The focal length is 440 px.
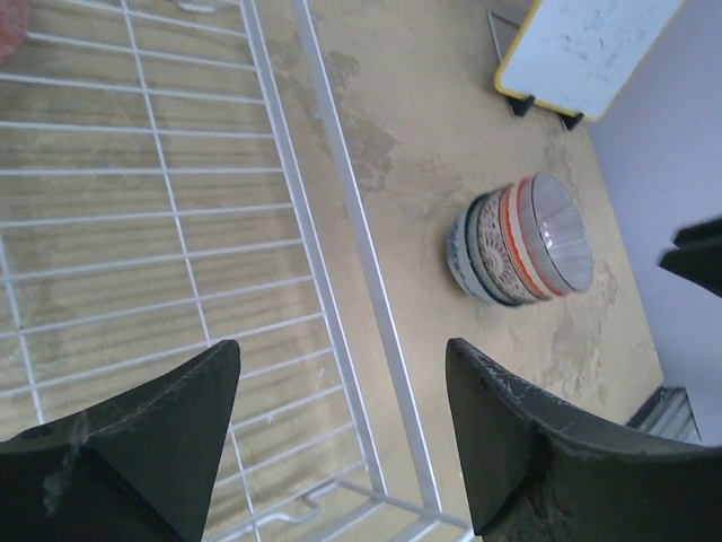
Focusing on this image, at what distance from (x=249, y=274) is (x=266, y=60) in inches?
6.11

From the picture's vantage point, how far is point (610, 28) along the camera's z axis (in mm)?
585

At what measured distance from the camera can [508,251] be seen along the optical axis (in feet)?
1.23

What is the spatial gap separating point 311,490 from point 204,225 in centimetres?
21.1

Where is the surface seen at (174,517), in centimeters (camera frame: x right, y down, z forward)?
(-4.2, 5.3, 9.6)

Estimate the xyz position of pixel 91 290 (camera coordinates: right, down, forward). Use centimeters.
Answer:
(-16.8, 1.0, 26.6)

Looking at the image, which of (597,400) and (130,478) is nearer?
(130,478)

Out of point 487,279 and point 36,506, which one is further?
point 487,279

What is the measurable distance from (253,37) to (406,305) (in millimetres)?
257

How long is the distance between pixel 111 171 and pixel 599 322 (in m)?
0.65

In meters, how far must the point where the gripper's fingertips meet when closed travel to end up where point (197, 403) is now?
0.05

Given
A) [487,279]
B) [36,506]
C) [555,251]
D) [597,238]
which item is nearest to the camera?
[36,506]

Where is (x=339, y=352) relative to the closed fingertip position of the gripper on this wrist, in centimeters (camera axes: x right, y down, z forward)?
(-1.1, 3.0, 16.1)

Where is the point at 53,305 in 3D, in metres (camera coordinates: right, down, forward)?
(-0.182, 0.018, 0.252)

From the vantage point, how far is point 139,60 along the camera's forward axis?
1.015ft

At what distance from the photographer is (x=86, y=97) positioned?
0.28 meters

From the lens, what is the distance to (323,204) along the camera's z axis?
15.14 inches

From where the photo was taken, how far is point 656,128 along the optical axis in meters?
0.71

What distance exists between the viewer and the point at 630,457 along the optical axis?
0.160 ft

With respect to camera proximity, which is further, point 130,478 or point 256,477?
point 256,477

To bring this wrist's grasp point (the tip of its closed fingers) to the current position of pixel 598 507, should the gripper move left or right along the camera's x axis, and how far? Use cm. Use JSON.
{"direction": "right", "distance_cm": 3.9}

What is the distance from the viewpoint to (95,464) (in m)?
0.07

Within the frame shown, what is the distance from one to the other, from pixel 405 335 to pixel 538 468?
0.34 metres

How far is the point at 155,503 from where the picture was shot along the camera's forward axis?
0.09 metres

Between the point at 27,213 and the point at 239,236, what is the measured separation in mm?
129

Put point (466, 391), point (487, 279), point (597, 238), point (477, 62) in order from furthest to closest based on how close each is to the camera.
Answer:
point (597, 238) → point (477, 62) → point (487, 279) → point (466, 391)

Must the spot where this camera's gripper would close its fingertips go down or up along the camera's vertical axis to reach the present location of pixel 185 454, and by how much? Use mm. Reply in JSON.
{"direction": "down", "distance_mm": 17}
